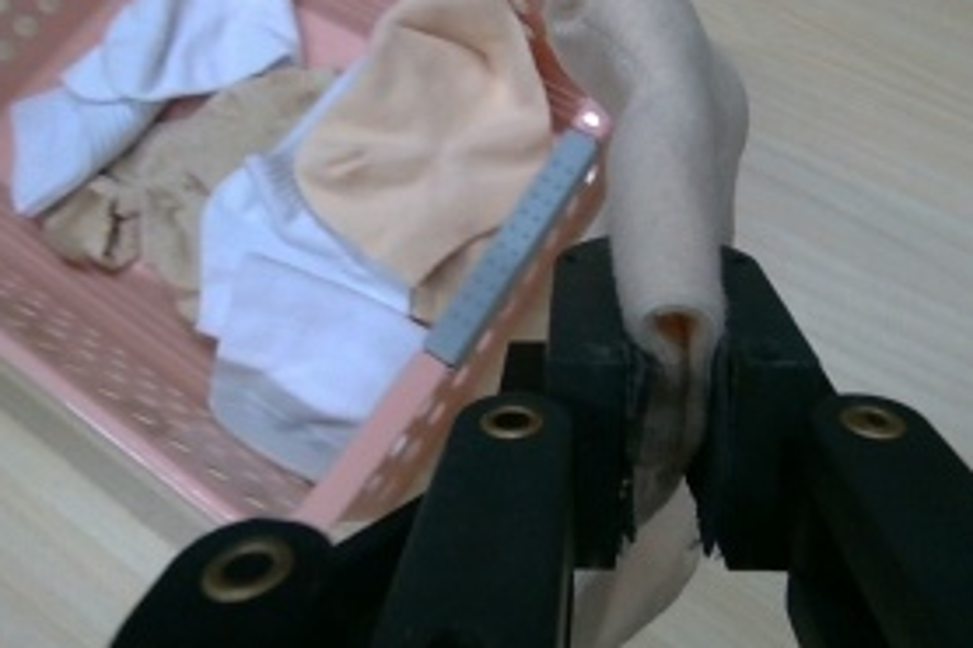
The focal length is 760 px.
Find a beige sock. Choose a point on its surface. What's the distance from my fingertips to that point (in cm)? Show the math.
Where the fingertips would meet: pixel (643, 299), depth ≈ 11.2 cm
Beige sock: pixel (421, 155), depth ≈ 29.1 cm
Forward = object depth - fingertip depth = 29.1 - 11.2 = 17.9 cm
Right of the fingertips ≈ -7.0 cm
Down from the fingertips ≈ -4.4 cm
Straight-line distance = √(forward² + right² + down²) = √(17.9² + (-7.0)² + (-4.4)²) = 19.7 cm
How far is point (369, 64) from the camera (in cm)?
28.9
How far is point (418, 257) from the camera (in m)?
0.285
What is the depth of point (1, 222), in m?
0.332
